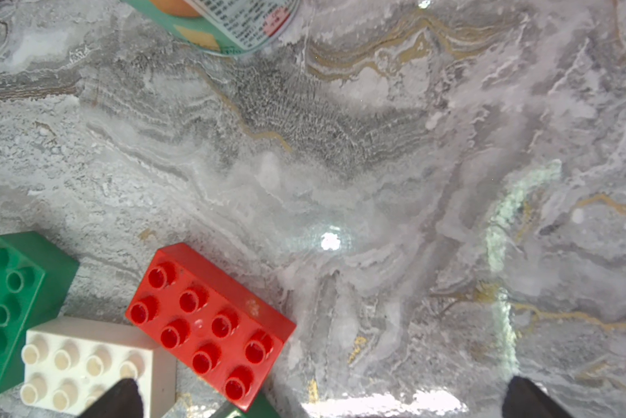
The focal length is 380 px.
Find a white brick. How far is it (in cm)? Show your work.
Position in the image: (79, 355)
Edges: (22, 353), (175, 385)
Size in pixels = sqrt((175 - 22)**2 + (385 - 353)**2) = 156 px
Real size ~ 6.7 cm
Distance = focal length * real size / size in pixels = 380 * 6.7 / 156 = 16.3 cm
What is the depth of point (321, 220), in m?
0.161
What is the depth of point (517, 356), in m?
0.146
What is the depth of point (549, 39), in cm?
14.4
